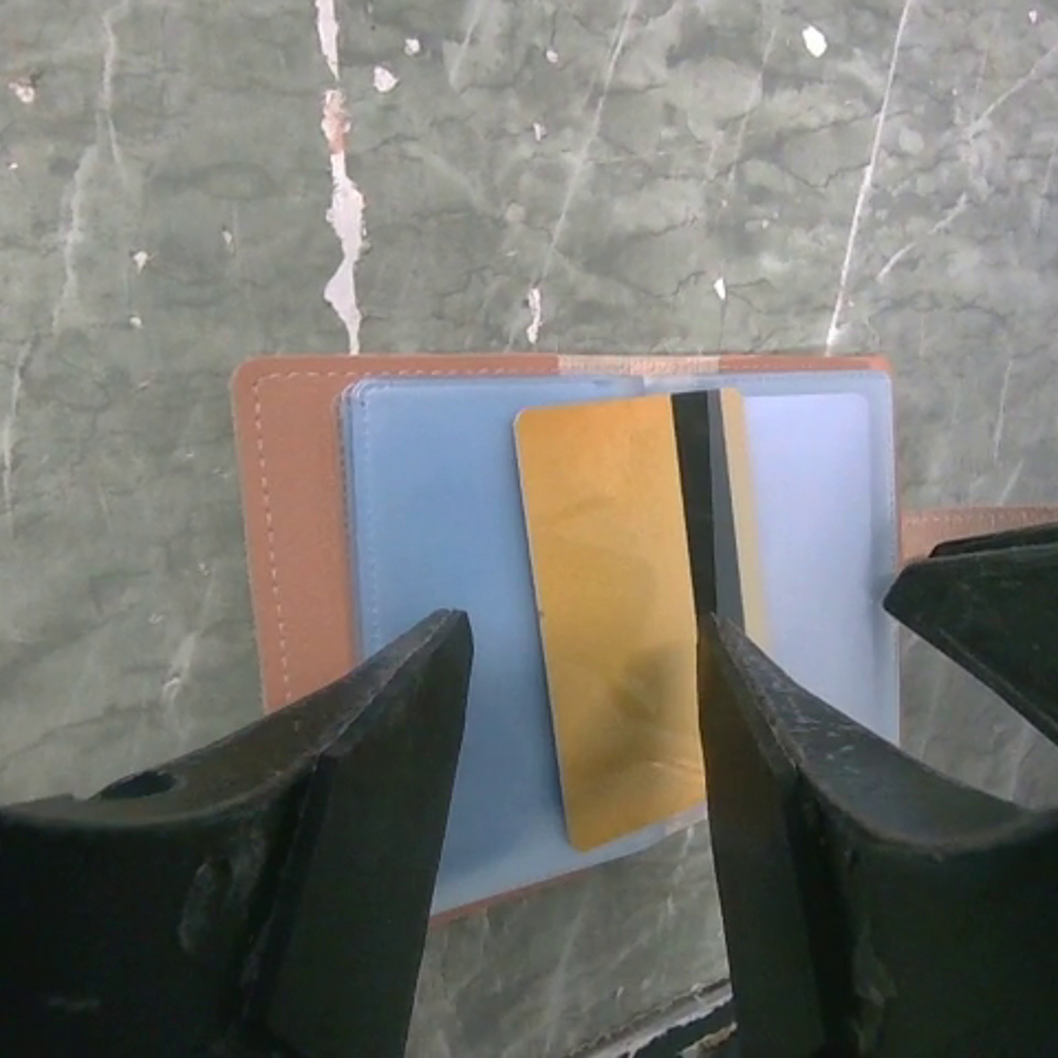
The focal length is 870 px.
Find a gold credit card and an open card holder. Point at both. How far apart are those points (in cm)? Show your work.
Gold credit card: at (607, 578), depth ~ 16.9 cm
Open card holder: at (424, 578), depth ~ 15.3 cm
Offset across the image ~ 3.2 cm
Depth offset = 16.9 - 15.3 = 1.6 cm
Straight-line distance = sqrt(offset across the image**2 + depth offset**2) = sqrt(3.2**2 + 1.6**2) = 3.6 cm
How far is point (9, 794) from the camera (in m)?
0.124
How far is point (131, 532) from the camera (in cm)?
13.1
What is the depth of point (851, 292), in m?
0.217
